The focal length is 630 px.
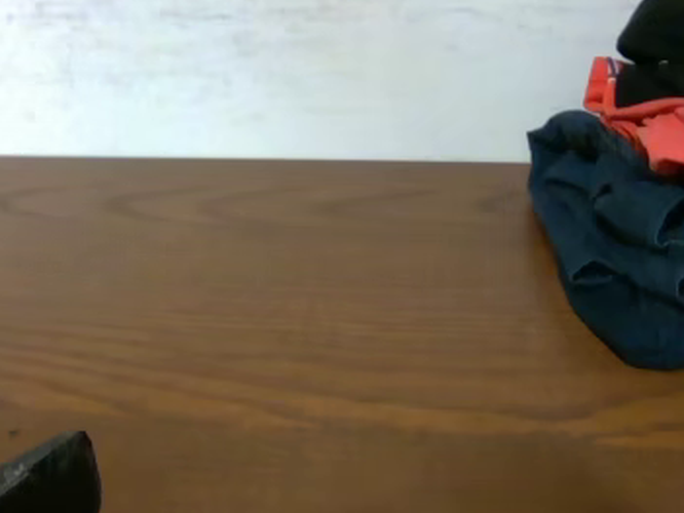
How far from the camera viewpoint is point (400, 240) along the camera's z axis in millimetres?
491

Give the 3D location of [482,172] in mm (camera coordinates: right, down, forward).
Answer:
(134, -79, 587)

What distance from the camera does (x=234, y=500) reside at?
29.9cm

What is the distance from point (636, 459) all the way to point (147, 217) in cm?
42.5

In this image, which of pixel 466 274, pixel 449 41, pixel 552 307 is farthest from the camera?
pixel 449 41

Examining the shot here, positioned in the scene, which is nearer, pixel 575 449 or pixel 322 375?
pixel 575 449

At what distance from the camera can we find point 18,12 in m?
0.625

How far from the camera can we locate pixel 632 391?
0.333 meters

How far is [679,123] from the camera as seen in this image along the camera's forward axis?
357 millimetres

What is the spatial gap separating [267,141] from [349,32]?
138 millimetres

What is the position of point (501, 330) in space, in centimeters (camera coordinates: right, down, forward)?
(10.0, 4.6, 38.6)

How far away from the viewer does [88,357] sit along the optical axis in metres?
0.400

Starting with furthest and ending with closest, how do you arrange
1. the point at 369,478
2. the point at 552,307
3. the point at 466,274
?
the point at 466,274
the point at 552,307
the point at 369,478

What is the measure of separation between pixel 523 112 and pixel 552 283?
214 millimetres

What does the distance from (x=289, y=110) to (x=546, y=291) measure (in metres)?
0.321

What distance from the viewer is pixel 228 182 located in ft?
2.000

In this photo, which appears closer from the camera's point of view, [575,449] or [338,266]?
[575,449]

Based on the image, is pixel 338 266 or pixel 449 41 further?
pixel 449 41

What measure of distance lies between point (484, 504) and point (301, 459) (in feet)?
0.300

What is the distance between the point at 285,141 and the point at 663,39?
35.8 centimetres

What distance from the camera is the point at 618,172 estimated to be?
0.386 metres

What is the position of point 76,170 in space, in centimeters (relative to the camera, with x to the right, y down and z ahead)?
(-26.3, -8.6, 65.9)

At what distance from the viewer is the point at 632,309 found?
34.7 cm
